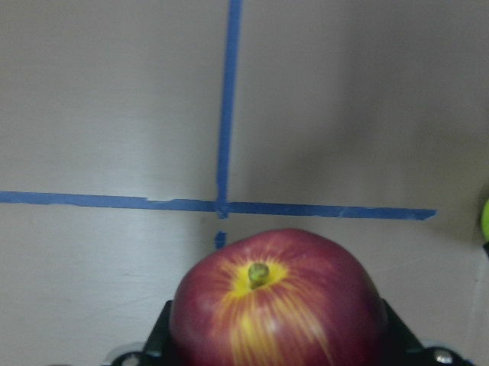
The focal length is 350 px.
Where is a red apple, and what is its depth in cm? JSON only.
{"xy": [283, 297], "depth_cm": 10.5}
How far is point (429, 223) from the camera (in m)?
0.308
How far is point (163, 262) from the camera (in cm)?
30.7
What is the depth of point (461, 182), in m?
0.302
